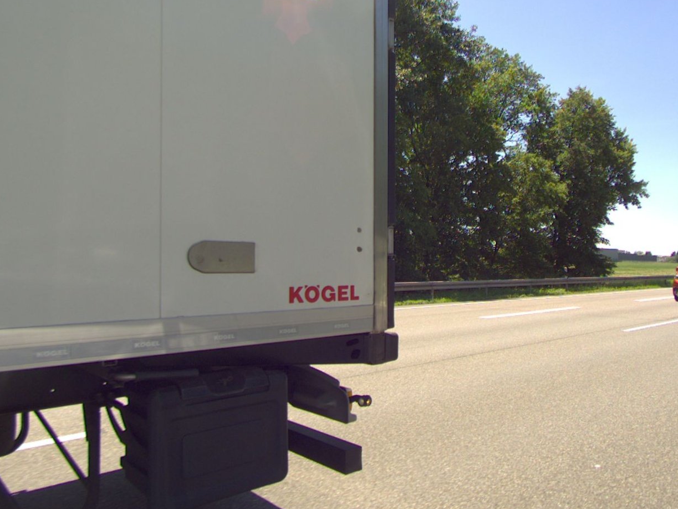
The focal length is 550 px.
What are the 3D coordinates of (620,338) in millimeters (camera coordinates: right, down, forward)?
(5470, 1581, 10755)

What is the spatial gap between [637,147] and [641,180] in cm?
269

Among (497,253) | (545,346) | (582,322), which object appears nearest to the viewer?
(545,346)

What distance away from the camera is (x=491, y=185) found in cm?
3802

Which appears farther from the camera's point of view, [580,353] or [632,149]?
[632,149]

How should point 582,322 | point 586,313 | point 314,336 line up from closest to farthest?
point 314,336 → point 582,322 → point 586,313

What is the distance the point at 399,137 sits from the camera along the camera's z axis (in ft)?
9.69

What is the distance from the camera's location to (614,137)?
159 feet

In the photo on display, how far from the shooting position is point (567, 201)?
149ft

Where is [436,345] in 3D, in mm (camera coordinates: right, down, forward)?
(1753, 1570, 9851)

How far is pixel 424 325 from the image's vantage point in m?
12.7

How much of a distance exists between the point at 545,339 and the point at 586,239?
38.2 metres

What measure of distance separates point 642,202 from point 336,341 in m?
43.2

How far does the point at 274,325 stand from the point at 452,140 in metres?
9.99

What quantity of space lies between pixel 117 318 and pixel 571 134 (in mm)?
48276

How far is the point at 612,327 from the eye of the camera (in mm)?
12688

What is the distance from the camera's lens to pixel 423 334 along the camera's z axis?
11.2 metres

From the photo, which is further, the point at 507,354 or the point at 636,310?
the point at 636,310

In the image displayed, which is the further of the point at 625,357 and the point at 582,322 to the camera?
the point at 582,322

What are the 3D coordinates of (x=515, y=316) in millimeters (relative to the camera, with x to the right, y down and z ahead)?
(4819, 1636, 15029)

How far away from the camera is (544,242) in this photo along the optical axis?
4105cm

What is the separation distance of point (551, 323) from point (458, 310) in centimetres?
378

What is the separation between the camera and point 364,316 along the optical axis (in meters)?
14.9
